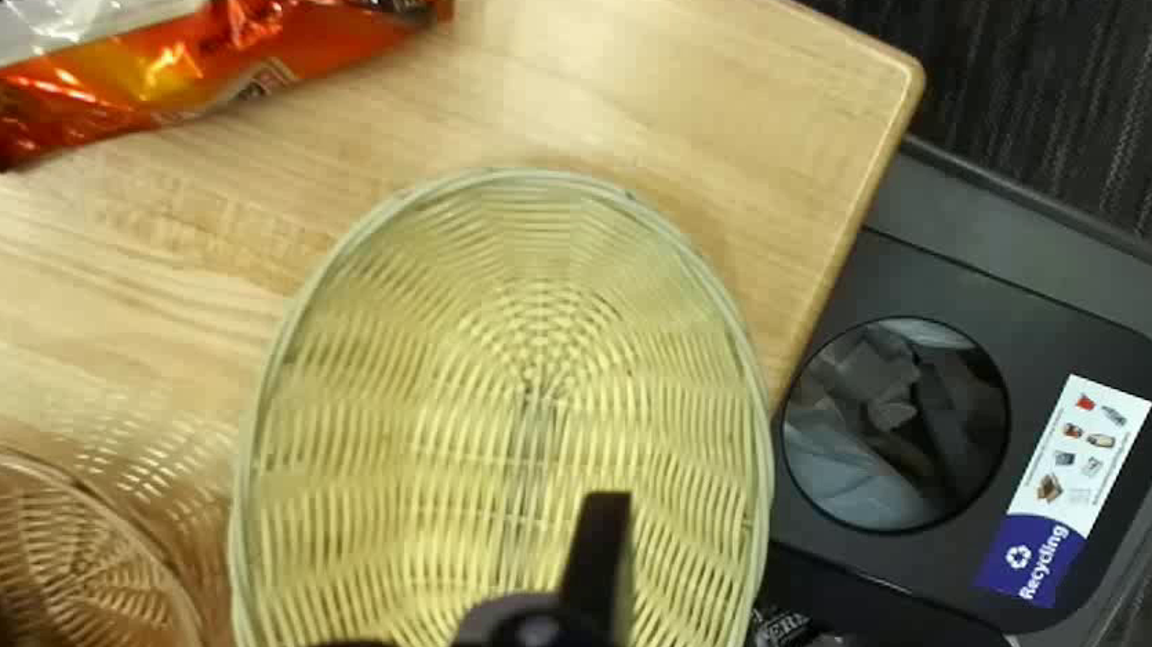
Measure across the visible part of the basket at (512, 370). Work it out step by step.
Physical span ≈ 16.0 cm
Opposite edges: (244, 431), (768, 423)
Span in pixels = √((768 − 244)² + (431 − 423)²) = 524 px
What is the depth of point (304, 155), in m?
0.336
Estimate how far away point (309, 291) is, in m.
0.295
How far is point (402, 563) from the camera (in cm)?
37.3
